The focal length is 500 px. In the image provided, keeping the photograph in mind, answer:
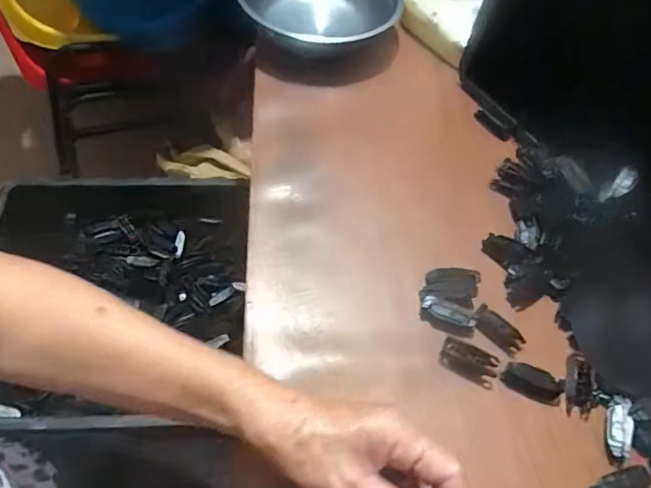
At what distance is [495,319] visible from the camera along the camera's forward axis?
446 mm

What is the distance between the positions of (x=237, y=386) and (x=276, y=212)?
230mm

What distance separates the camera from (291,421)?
0.933ft

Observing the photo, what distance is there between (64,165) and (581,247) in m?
1.124

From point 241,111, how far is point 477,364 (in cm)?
90.0

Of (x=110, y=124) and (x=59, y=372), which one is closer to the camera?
(x=59, y=372)

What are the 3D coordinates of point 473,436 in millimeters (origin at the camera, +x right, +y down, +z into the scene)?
(120, 157, 406)

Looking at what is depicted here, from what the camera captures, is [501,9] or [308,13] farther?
[308,13]

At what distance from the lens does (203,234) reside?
93.8cm

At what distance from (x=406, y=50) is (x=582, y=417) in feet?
1.569

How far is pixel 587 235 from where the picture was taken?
0.469 m

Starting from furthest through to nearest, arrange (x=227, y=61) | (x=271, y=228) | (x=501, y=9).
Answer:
(x=227, y=61) > (x=501, y=9) > (x=271, y=228)

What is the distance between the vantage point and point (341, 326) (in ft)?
1.451

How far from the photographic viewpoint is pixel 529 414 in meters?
0.414

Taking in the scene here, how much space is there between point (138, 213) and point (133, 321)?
0.640m

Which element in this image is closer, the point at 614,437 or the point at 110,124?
the point at 614,437

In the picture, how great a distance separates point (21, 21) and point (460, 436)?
95.8 cm

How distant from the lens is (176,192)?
2.927 ft

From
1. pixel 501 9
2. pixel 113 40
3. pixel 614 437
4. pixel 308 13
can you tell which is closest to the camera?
pixel 614 437

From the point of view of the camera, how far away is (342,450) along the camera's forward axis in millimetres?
277

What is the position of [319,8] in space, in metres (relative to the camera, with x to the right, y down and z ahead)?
(-0.009, -0.326, 0.689)

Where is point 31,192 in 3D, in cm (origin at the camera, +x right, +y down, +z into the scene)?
(-51.5, -9.0, 86.8)

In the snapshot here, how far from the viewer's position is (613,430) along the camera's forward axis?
40.2cm
